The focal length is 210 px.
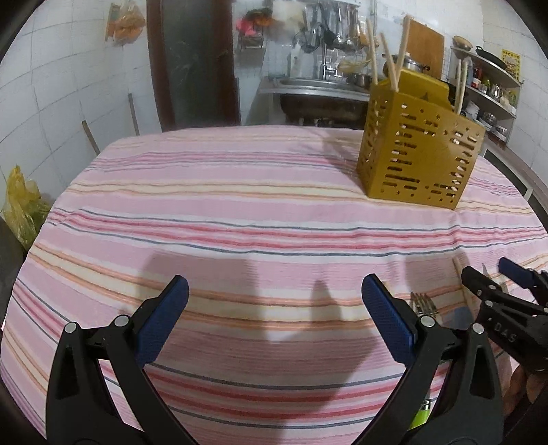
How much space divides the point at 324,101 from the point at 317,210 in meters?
0.894

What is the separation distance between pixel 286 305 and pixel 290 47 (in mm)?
1478

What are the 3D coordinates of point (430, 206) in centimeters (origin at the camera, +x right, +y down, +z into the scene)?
(20.5, -1.6, 22.2)

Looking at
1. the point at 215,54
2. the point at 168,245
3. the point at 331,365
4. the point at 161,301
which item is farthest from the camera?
the point at 215,54

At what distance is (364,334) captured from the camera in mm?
121

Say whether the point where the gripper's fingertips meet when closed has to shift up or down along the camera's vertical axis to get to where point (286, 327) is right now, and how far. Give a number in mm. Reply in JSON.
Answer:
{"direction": "down", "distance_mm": 39}

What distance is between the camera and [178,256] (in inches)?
6.57

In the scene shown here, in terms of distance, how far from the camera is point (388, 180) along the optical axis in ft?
0.706

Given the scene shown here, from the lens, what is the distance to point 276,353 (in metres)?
0.115

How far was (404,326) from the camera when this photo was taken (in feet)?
0.203

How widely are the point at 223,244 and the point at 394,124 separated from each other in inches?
7.97

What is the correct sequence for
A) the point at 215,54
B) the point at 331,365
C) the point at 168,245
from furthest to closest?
the point at 215,54
the point at 168,245
the point at 331,365

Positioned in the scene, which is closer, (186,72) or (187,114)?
(186,72)

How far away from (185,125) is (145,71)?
22.93 inches

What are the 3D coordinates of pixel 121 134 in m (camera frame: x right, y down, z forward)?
(-1.117, -0.615, 1.159)

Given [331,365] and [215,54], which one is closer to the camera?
[331,365]

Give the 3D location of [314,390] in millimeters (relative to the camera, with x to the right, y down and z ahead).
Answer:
(25, 105, 95)

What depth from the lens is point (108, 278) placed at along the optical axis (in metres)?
0.142

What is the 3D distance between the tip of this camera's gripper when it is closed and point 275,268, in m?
0.033

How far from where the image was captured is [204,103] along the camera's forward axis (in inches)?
52.26

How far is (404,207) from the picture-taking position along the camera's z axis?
0.218 meters

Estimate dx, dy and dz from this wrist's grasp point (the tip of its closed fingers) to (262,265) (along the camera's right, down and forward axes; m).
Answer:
(-0.008, 0.003, 0.034)

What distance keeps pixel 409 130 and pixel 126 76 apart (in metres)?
1.827

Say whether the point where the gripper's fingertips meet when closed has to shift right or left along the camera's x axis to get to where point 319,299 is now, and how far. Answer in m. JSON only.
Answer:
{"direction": "right", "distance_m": 0.034}

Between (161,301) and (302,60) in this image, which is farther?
(302,60)

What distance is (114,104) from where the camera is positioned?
3.310 ft

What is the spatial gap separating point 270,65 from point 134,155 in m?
1.245
